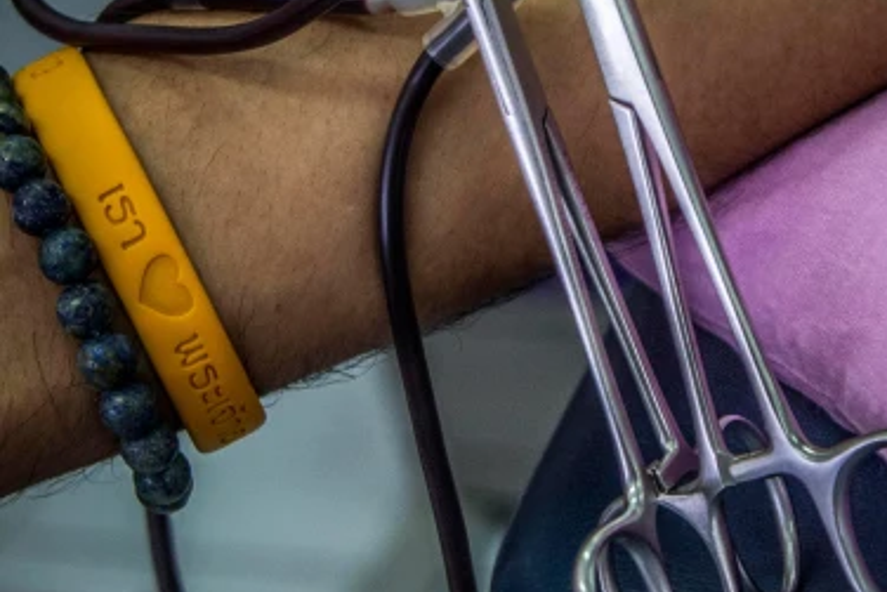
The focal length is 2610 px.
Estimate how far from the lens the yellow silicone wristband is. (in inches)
~15.6 inches
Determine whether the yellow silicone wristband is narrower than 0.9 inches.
yes
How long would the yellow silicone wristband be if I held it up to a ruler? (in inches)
~2.5 inches
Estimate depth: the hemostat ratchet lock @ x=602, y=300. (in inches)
~15.2 inches
